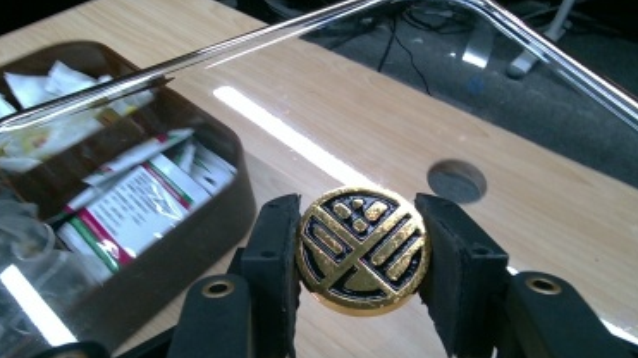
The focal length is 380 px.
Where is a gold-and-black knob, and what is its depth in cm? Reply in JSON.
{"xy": [361, 250], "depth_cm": 7.9}
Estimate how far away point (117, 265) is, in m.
0.22
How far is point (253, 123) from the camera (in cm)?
36.5
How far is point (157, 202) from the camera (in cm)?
24.2
